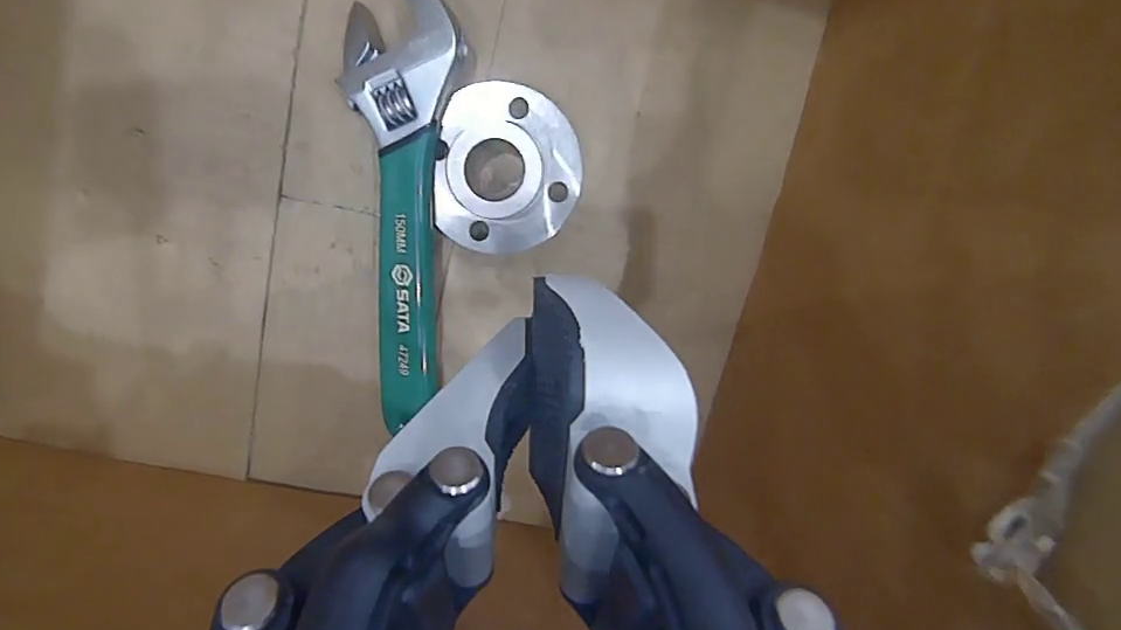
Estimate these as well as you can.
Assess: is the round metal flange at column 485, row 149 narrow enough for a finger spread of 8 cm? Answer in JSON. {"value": true}
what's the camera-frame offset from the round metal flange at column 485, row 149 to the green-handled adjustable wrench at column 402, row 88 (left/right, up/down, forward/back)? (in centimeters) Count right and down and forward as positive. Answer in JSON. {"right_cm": -2.5, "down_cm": -1.7, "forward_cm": -0.6}
